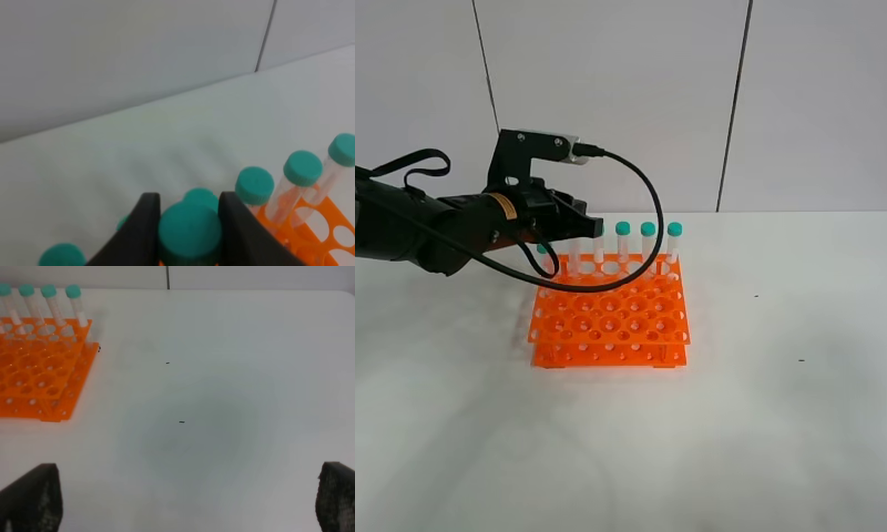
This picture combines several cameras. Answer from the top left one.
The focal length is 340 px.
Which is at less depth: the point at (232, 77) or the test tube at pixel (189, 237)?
The test tube at pixel (189, 237).
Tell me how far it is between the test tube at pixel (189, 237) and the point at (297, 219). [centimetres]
About 19.2 centimetres.
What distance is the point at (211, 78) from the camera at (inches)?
About 18.0 inches.
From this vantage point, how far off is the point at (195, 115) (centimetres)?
About 41.4 centimetres.
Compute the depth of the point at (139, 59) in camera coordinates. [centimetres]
About 37.5 centimetres.
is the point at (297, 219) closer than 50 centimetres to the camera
Yes.
